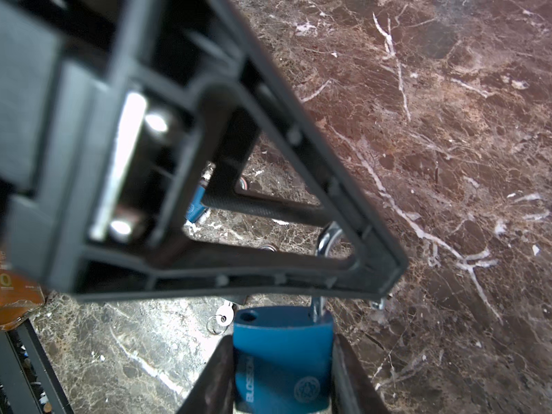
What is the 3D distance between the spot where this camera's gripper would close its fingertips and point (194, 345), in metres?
0.156

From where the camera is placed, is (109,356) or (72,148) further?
(109,356)

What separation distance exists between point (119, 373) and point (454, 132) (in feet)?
1.327

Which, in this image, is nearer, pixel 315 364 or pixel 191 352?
pixel 315 364

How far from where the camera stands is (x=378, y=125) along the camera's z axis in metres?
0.264

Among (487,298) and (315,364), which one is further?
(487,298)

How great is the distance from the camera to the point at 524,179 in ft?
0.731

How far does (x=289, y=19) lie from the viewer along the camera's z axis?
13.43 inches

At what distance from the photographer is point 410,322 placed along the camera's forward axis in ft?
0.640

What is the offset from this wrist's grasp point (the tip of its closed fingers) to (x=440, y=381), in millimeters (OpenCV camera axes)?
(132, 77, 86)

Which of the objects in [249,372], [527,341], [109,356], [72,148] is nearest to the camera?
[72,148]

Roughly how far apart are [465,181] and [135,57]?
0.287 metres

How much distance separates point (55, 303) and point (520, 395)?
0.426m

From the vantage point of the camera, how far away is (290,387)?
0.080 meters

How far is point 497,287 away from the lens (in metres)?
0.195

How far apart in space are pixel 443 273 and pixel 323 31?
31.8cm

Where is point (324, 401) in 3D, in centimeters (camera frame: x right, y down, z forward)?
(1.8, 6.5, 8.1)

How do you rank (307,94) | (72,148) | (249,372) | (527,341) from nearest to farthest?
(72,148) → (249,372) → (527,341) → (307,94)

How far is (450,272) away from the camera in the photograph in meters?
0.204

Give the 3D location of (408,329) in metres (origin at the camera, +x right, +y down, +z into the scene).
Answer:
(0.114, 0.098, 0.193)

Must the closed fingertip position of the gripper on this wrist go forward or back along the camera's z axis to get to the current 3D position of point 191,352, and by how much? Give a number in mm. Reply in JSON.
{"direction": "forward", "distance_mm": 117}

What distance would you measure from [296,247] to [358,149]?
0.123 meters

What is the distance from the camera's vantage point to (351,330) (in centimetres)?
19.9

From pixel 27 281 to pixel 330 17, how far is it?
0.468 meters

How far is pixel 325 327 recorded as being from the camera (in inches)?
3.15

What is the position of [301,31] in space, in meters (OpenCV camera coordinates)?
(0.036, -0.229, 0.330)

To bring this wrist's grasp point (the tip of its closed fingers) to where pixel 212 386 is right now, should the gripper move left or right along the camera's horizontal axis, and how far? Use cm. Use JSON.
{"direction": "left", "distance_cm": 1.8}
